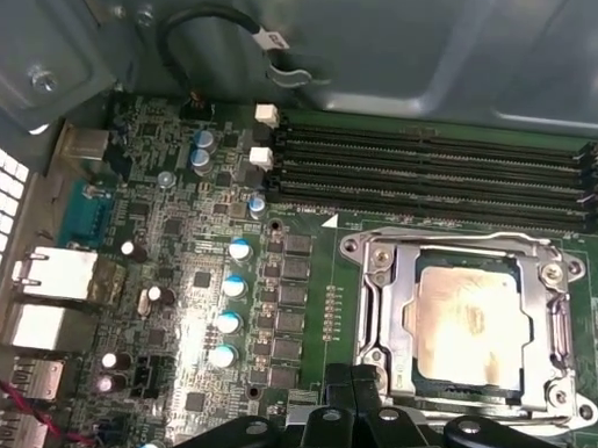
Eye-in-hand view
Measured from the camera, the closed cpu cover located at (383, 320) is 17.8 centimetres away.
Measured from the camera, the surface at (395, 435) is 10.6 centimetres away.
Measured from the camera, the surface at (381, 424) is 11.3 centimetres away.
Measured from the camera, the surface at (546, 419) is 16.8 centimetres away.
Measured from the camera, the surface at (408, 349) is 17.3 centimetres away.
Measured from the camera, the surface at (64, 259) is 16.3 centimetres away.
